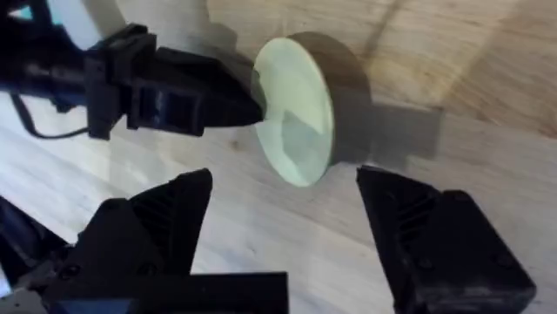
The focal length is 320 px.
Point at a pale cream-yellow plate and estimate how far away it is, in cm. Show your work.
Position in the image: (289, 85)
Opposite edges: (286, 38), (300, 186)
Size in the image = sqrt((300 - 286)**2 + (186 - 38)**2) = 149 px
Real size ~ 11.2 cm
Distance from the camera = focal length * real size / size in the image = 320 * 11.2 / 149 = 24.1 cm
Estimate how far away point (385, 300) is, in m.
0.302
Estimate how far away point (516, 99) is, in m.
0.196
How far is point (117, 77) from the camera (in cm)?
21.2
